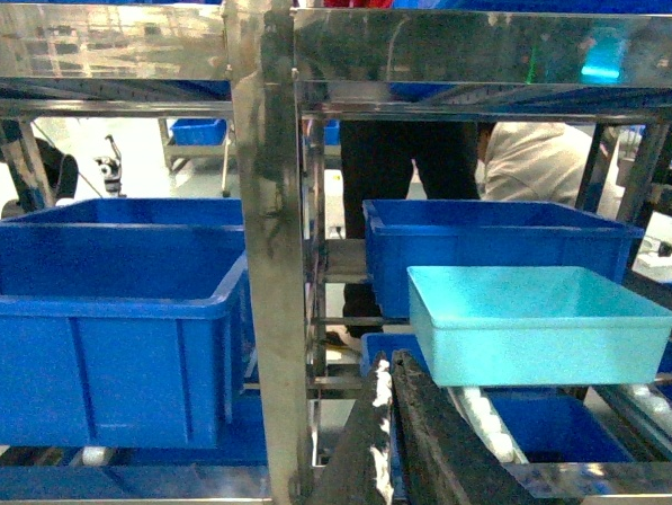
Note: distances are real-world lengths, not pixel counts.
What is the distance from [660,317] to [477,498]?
2.123ft

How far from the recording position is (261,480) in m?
0.450

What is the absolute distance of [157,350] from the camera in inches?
17.47

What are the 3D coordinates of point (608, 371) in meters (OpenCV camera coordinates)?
(0.365, 0.159, 0.597)

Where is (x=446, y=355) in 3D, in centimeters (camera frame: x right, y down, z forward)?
(14.3, 13.4, 58.8)

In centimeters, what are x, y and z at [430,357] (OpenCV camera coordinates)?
(13.0, 14.6, 62.6)

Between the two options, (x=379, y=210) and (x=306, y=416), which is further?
(x=379, y=210)

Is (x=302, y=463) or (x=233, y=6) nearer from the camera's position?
(x=233, y=6)

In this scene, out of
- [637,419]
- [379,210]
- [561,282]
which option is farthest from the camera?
[379,210]

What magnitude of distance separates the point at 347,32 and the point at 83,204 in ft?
3.257

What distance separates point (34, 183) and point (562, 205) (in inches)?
46.96

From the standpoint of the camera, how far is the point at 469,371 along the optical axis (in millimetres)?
596

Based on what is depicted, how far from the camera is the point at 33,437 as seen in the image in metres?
0.478

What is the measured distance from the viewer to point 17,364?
45.2cm

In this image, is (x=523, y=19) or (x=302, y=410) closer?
(x=523, y=19)

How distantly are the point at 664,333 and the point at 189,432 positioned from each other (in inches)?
23.32

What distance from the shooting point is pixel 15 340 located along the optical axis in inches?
17.44

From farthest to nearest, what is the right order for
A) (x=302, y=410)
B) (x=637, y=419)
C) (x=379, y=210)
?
1. (x=379, y=210)
2. (x=637, y=419)
3. (x=302, y=410)

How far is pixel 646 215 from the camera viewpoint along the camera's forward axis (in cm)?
101.4

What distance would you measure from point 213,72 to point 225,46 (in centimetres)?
1.6

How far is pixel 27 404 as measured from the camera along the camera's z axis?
466 millimetres

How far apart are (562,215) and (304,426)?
889mm

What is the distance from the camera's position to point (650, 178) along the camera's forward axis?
996 mm
